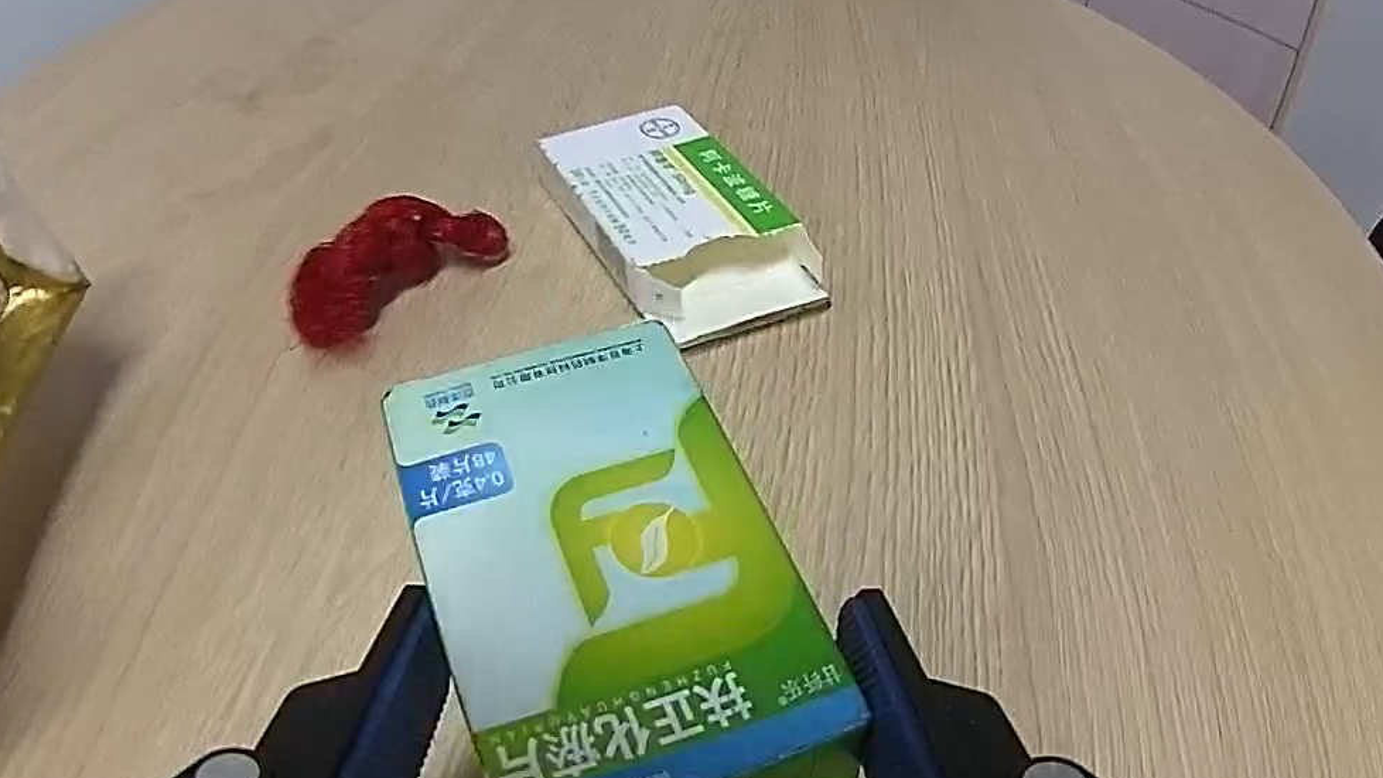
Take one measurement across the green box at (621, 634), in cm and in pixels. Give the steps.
True size ≈ 4.6 cm
Endpoints: (453, 684), (803, 581)
Size in the image = √((803 - 453)² + (684 - 581)²) = 365 px
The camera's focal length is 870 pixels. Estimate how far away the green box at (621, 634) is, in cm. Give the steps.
Distance = focal length × true size / size in the image = 870 × 4.6 / 365 = 11.0 cm
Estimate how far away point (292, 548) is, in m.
0.215
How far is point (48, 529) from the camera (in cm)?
21.5
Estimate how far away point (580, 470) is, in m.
0.120
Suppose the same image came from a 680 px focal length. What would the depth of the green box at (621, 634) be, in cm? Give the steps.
Distance = focal length × true size / size in the image = 680 × 4.6 / 365 = 8.6 cm
